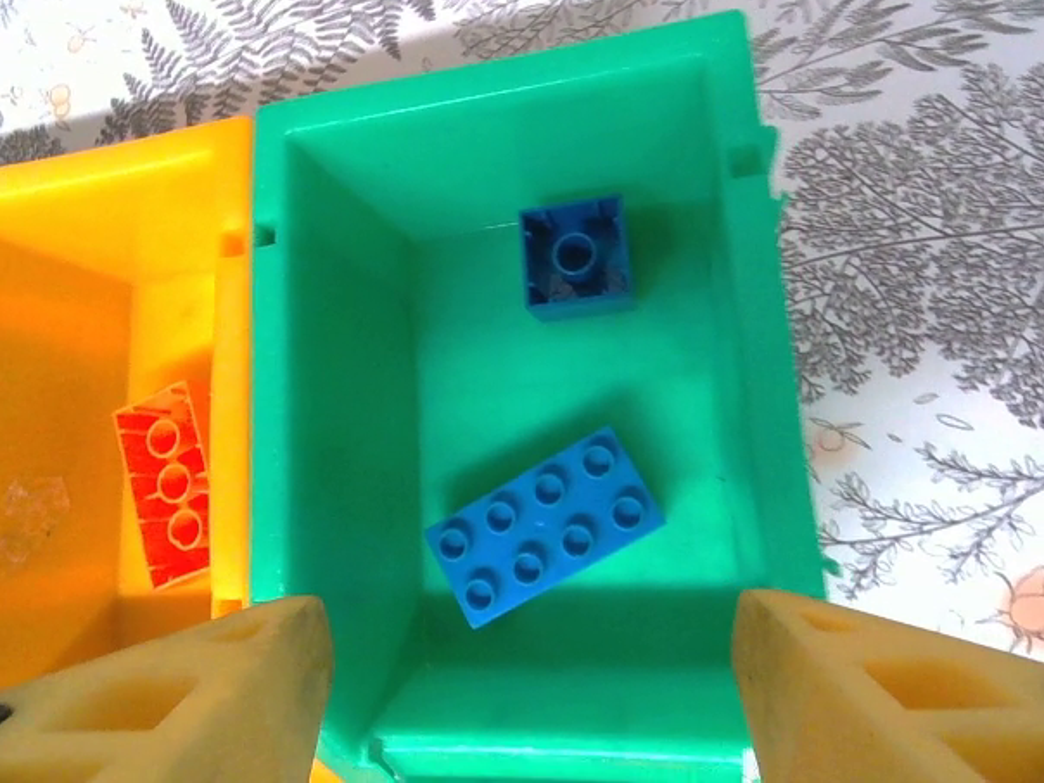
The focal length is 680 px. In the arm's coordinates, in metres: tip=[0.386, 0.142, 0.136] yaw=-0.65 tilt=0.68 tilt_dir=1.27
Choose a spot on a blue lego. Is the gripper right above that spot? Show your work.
Blue lego: pixel (581, 505)
Going straight down, the gripper lands at: (633, 554)
Gap right in the image ≈ -0.011 m
Gap up in the image ≈ 0.015 m
Image right, in the arm's axes = (cos(yaw), sin(yaw)) = (cos(-0.65), sin(-0.65)) = (0.796, -0.605)
Image up, in the arm's axes = (-sin(yaw), cos(yaw)) = (0.605, 0.796)
Move = gap right × image right + gap up × image up = -0.011 × (0.796, -0.605) + 0.015 × (0.605, 0.796) = (0.000, 0.019) m
Goal = tip + move = (0.386, 0.142) + (0.000, 0.019) = (0.386, 0.161) m
Distance to move = √(0.000² + 0.019²) = 0.019 m
Lined up (within 0.02 m)? 0.019 < 0.02, so yes
